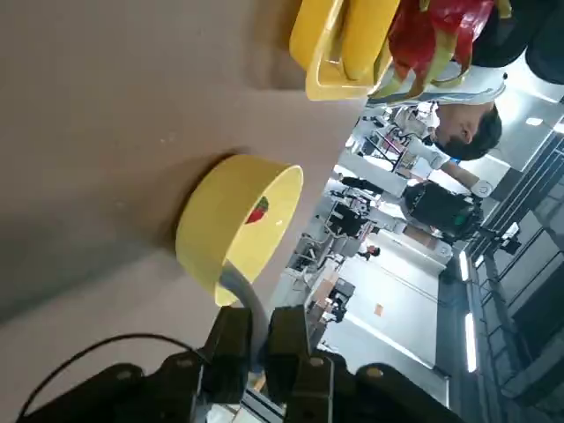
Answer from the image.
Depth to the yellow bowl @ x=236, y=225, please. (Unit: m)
0.20 metres
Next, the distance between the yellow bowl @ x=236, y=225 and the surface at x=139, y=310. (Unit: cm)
11 centimetres
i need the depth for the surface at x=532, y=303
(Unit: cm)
479 centimetres
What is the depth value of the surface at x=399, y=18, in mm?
305 millimetres
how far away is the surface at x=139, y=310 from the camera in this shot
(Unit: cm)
25 centimetres
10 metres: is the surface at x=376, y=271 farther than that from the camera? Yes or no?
no
